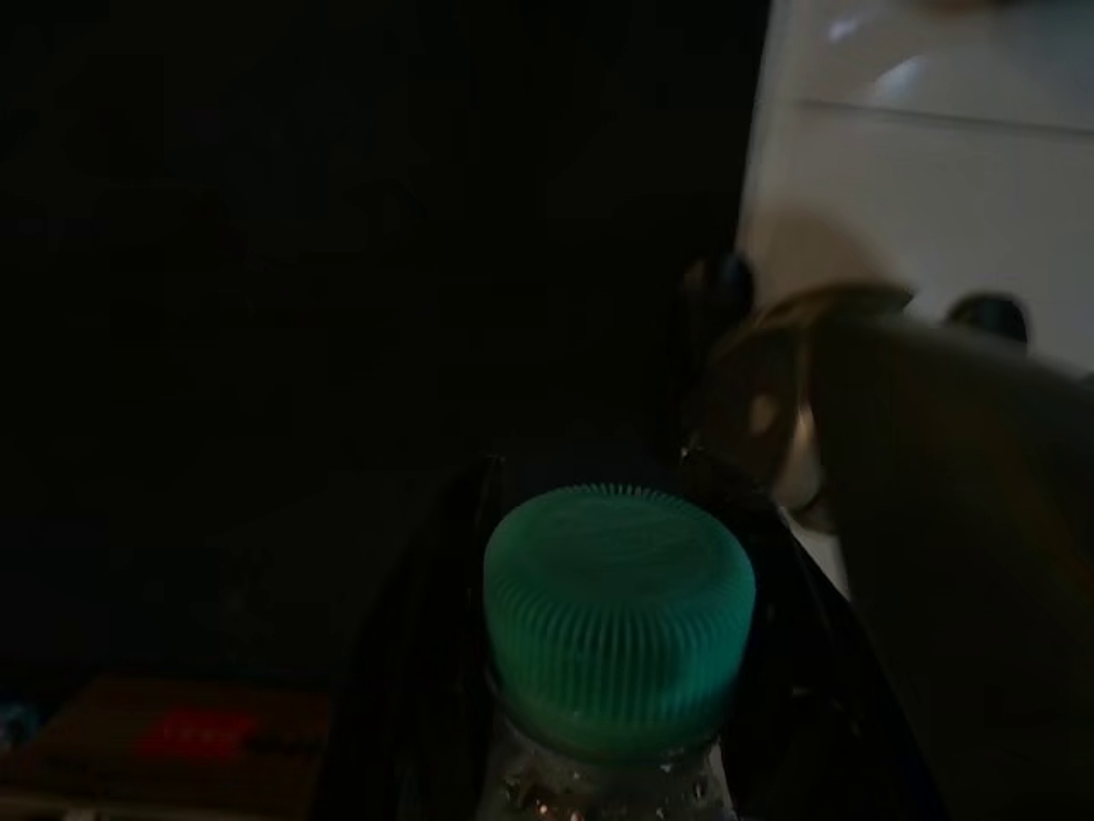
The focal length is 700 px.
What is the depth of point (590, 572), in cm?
6.9
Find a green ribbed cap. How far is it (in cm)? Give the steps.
Location: (621, 590)
Opposite edges: (619, 486), (619, 756)
Span in the image = 756 - 486 = 270 px
Actual span ≈ 2.8 cm
Depth = focal length * actual span / span in the image = 700 * 2.8 / 270 = 7.3 cm
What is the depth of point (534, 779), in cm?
7.1
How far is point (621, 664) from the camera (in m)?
0.065
